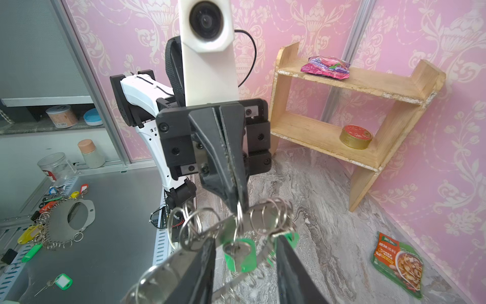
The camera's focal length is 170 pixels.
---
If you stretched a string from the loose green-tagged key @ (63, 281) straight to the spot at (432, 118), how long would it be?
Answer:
Approx. 114.2 centimetres.
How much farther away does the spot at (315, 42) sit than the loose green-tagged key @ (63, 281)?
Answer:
Approx. 26.8 centimetres.
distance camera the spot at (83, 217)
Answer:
Approx. 57.9 centimetres.
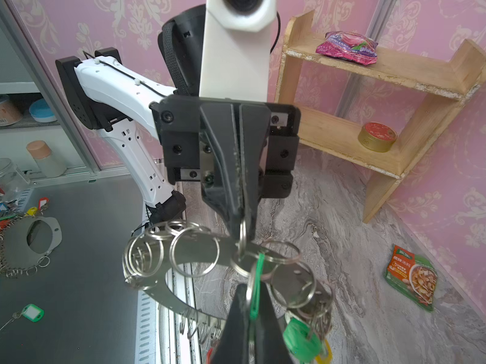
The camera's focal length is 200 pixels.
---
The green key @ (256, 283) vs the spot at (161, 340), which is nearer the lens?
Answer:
The green key @ (256, 283).
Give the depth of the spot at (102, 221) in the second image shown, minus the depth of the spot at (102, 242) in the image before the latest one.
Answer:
11.5 centimetres.
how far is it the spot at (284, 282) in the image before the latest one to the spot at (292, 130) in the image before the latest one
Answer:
Approx. 63.6 centimetres.
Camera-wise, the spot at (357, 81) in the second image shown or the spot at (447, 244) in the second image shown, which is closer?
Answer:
The spot at (447, 244) in the second image shown.
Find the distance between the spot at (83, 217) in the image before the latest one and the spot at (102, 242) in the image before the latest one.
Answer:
Approx. 13.1 centimetres.
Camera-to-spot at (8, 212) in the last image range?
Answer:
Approx. 63.4 centimetres.
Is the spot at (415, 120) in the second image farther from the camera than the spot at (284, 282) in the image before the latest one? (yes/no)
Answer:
Yes.
